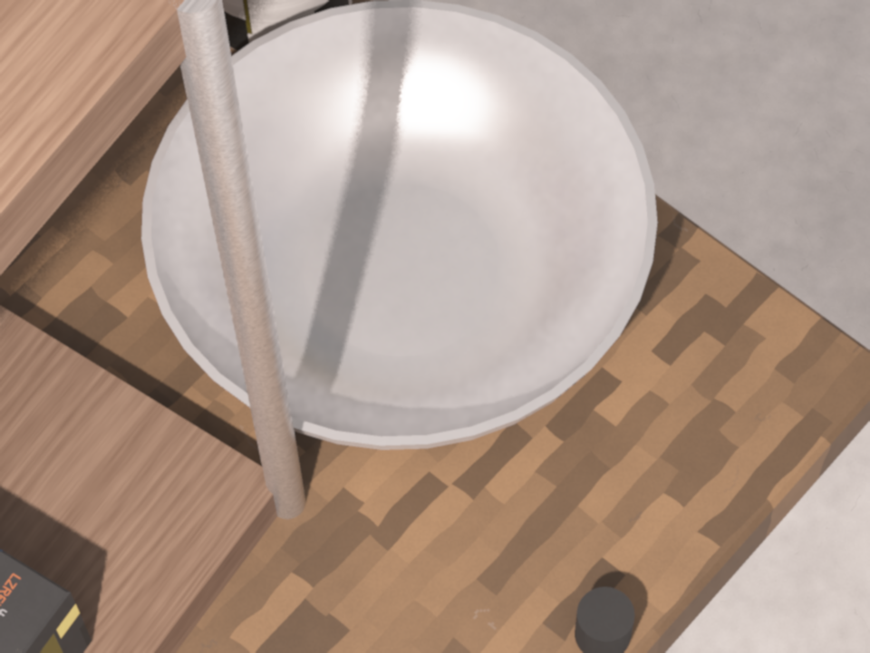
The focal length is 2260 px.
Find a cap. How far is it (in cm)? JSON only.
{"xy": [604, 621], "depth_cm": 66.8}
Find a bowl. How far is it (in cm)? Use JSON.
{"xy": [414, 222], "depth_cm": 74.8}
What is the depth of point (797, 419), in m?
0.717
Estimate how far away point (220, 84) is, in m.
0.490
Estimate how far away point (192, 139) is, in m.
0.731
